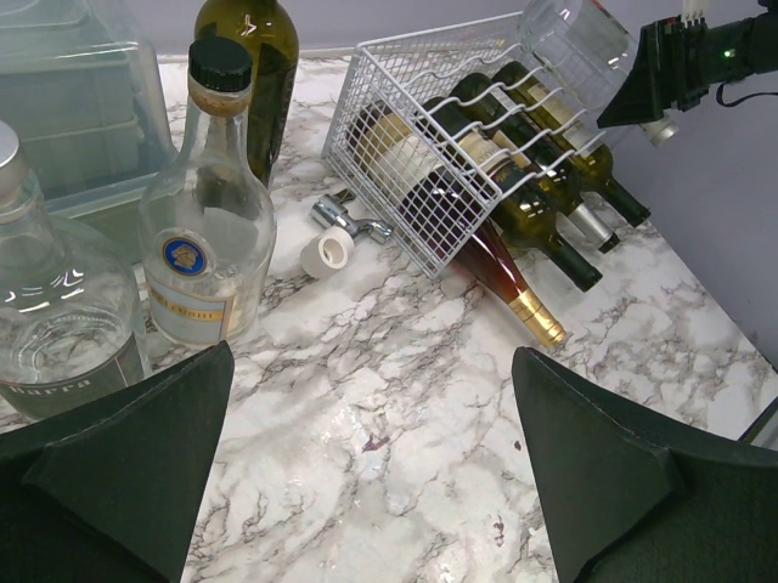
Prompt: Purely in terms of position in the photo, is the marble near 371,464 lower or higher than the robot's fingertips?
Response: lower

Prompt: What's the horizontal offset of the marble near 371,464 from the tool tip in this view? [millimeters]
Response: 12 mm to the left

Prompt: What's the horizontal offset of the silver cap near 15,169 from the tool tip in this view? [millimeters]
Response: 135 mm to the left

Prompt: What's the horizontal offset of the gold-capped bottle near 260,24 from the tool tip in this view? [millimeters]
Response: 83 mm to the left

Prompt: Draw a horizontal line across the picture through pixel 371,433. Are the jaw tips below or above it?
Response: above

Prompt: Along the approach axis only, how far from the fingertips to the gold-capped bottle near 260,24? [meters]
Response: 0.268 m

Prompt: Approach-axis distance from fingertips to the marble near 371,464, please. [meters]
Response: 0.070 m

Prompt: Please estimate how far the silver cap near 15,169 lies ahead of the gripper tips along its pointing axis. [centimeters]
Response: 7.0 cm

